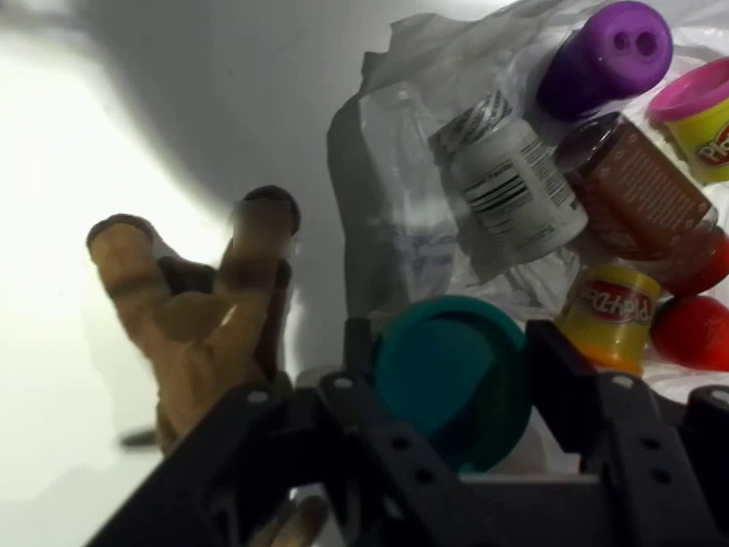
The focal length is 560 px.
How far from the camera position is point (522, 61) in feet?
0.993

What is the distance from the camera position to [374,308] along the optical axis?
318 mm

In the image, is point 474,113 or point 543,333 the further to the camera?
point 474,113

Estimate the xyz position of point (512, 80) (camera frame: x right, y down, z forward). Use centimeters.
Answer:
(8.0, -10.4, 30.5)

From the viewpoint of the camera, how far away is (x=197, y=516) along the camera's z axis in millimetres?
84

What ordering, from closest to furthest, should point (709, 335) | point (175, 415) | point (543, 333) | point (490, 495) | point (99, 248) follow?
point (490, 495) < point (543, 333) < point (175, 415) < point (99, 248) < point (709, 335)

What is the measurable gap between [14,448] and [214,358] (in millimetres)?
156

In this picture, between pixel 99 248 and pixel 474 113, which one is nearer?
pixel 99 248

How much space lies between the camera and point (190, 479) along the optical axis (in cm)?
9.2

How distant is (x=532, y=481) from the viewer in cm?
9.7

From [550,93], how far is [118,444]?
30.5cm

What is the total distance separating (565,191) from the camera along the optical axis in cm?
28.5

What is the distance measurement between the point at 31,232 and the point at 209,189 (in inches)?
3.65

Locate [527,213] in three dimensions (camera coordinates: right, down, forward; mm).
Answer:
(81, -30, 280)

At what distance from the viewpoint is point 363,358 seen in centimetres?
13.8

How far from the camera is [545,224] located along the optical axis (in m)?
0.280

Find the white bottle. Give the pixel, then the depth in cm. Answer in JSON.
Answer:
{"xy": [516, 190], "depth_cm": 27.8}

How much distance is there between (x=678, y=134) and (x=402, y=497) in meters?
0.316
